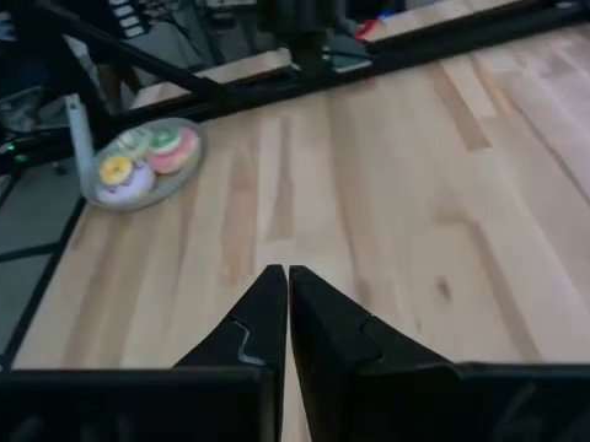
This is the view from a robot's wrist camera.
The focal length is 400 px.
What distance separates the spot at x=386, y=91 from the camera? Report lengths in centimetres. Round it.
about 57 centimetres

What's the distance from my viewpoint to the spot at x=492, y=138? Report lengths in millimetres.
about 459 millimetres

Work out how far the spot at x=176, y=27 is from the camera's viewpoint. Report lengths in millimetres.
about 1707 millimetres

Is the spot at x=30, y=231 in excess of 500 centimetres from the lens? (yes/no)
no

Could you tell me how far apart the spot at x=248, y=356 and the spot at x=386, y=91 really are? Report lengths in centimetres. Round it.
about 56 centimetres

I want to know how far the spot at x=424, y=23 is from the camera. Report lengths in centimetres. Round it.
about 64 centimetres

